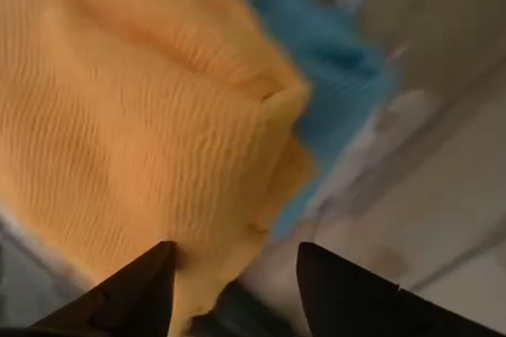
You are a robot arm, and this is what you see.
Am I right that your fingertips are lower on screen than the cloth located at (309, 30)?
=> Yes.
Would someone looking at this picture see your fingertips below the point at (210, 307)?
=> No.
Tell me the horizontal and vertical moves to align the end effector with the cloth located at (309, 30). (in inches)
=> The move is 1.0 inches to the right and 2.7 inches up.
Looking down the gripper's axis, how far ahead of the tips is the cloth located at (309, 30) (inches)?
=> Around 1.8 inches to go.
